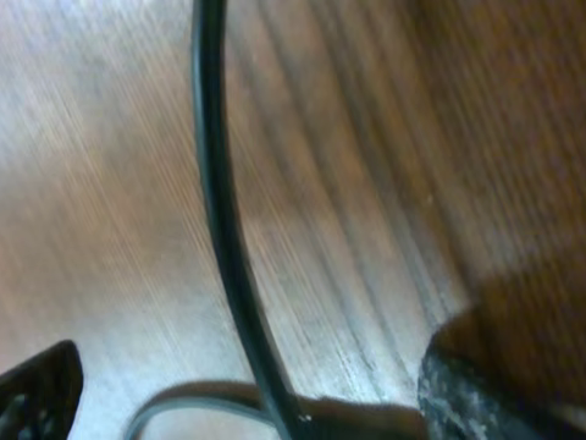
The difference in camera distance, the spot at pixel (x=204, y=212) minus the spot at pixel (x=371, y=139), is 2.4 centimeters.
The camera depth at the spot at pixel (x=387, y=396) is 10.9 centimeters.
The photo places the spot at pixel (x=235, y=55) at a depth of 9.9 centimeters.
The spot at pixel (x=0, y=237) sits 16.7 centimeters from the camera.
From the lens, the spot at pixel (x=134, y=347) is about 14.8 centimeters away.
